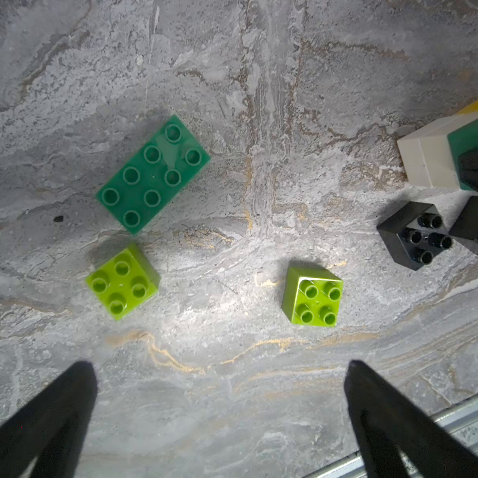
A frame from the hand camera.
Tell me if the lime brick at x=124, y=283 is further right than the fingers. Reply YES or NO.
NO
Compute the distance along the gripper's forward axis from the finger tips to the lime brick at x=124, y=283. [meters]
It's 0.067 m.
